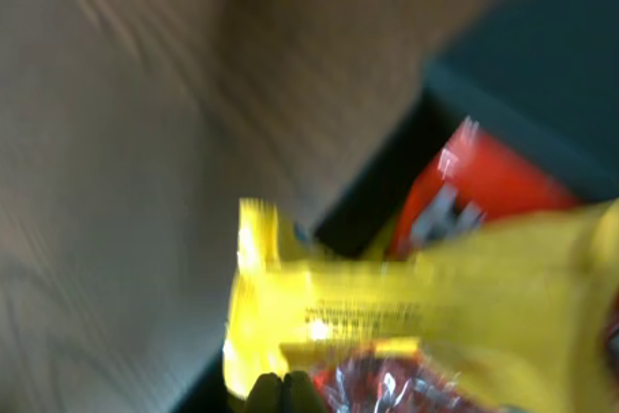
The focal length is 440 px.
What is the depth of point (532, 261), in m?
0.109
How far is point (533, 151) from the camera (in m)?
0.130
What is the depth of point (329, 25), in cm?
25.1
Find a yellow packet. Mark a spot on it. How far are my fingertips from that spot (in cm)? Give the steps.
Where the fingertips would meet: at (275, 405), depth ≈ 9.5 cm
Yellow packet: at (501, 297), depth ≈ 10.6 cm
Ahead = object depth - fingertip depth = 10.6 - 9.5 = 1.1 cm
Right of the fingertips ≈ 5.4 cm
Down from the fingertips ≈ -2.2 cm
Total distance = sqrt(ahead^2 + right^2 + down^2) = sqrt(1.1^2 + 5.4^2 + (-2.2)^2) = 5.9 cm
